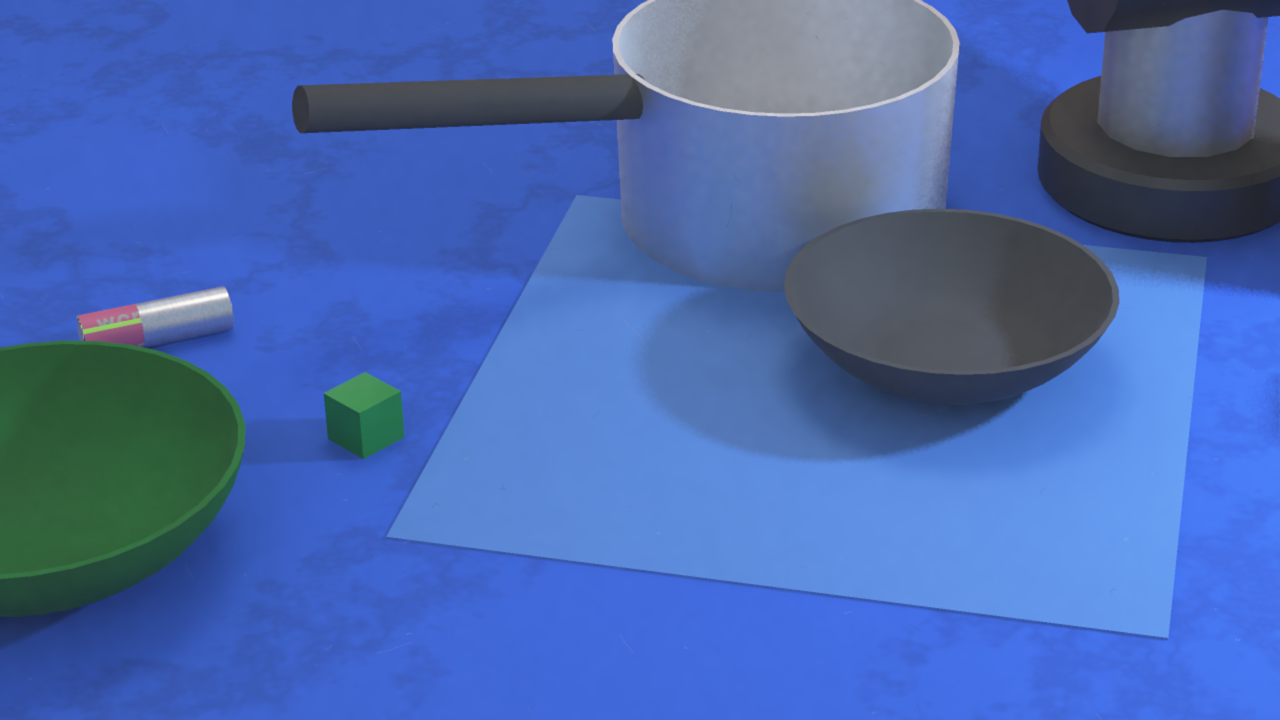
The bowl at pixel (951, 303) lies at roughly 120.0 centimeters from the camera.
The pot at pixel (717, 161) lies at roughly 119.4 centimeters from the camera.
The cube at pixel (364, 415) lies at roughly 109.7 centimeters from the camera.
